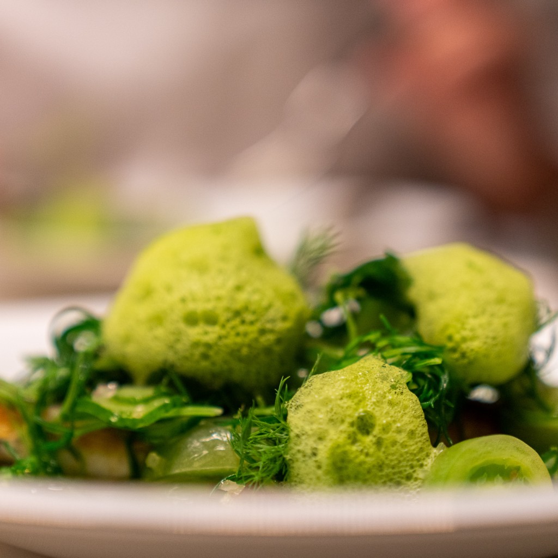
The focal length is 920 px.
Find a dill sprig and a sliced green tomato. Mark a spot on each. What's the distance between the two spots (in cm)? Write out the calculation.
Dill sprig: at (262, 442), depth ≈ 17.0 cm
Sliced green tomato: at (488, 463), depth ≈ 16.0 cm
Gap across the image ≈ 3.9 cm
Depth gap = 17.0 − 16.0 = 1.0 cm
Total distance = √(gap across the image² + depth gap²) = √(3.9² + 1.0²) = 4.0 cm
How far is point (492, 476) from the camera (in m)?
0.160
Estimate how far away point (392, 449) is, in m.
0.163
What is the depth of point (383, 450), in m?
0.162
